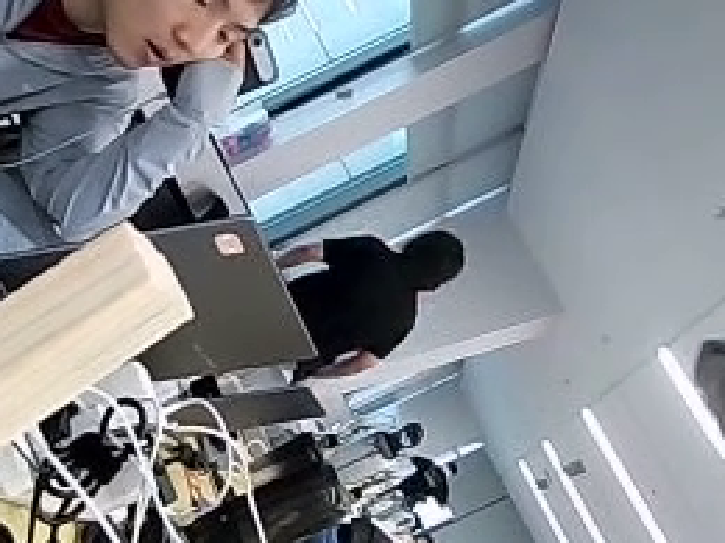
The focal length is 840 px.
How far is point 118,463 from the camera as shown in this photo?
0.660 meters

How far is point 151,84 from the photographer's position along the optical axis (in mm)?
1080

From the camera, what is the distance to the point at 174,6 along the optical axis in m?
0.926

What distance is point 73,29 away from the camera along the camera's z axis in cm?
99.8

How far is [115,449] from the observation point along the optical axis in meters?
0.665

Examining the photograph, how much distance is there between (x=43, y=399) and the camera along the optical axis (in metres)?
0.196

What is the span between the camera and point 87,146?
104.5cm
